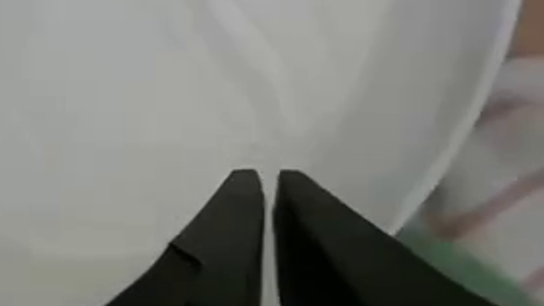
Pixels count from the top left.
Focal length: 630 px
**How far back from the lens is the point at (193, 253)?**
7 centimeters

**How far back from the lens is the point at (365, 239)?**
8 centimeters

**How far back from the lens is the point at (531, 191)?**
26 centimeters

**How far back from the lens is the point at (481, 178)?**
26 centimeters

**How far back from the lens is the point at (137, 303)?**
6 centimeters

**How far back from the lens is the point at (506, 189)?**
26 centimeters

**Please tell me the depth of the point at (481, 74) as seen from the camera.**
14 centimeters

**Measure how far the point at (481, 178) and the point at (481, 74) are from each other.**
13 centimeters

